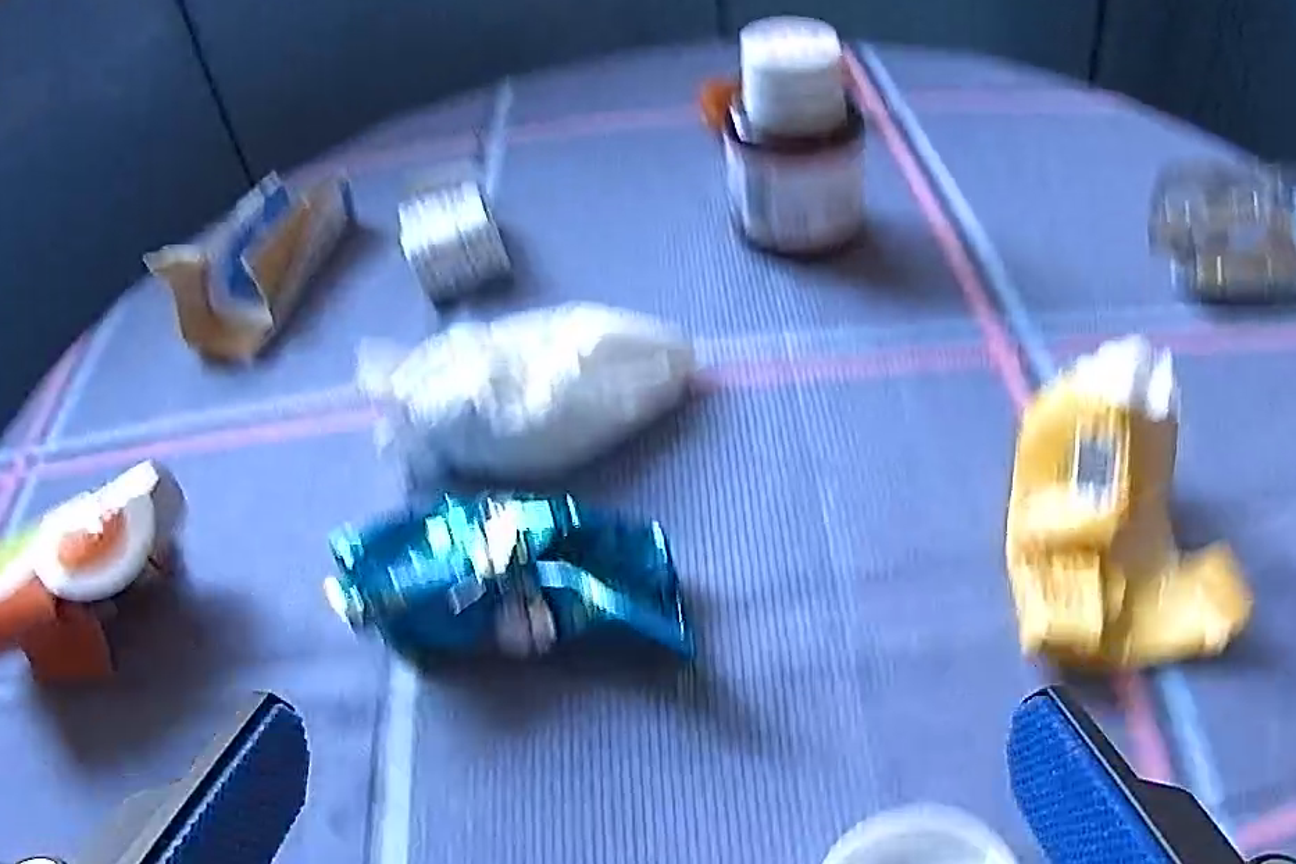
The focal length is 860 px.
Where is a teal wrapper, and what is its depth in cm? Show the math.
Position in the image: (507, 572)
Edges: (328, 579), (679, 579)
Size in the image = 679 − 328 = 351 px
Physical size ≈ 7.6 cm
Depth = focal length × physical size ÷ size in the image = 860 × 7.6 ÷ 351 = 18.6 cm
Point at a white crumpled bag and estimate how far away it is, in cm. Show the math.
Position in the image: (535, 392)
Edges: (385, 420), (696, 371)
Size in the image = √((696 − 385)² + (420 − 371)²) = 315 px
Physical size ≈ 8.3 cm
Depth = focal length × physical size ÷ size in the image = 860 × 8.3 ÷ 315 = 22.7 cm
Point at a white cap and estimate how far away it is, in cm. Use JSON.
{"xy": [793, 78], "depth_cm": 22.7}
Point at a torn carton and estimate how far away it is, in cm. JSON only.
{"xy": [257, 260], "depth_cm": 26.8}
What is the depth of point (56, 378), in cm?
28.3
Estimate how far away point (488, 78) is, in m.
0.509
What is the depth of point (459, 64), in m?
0.490
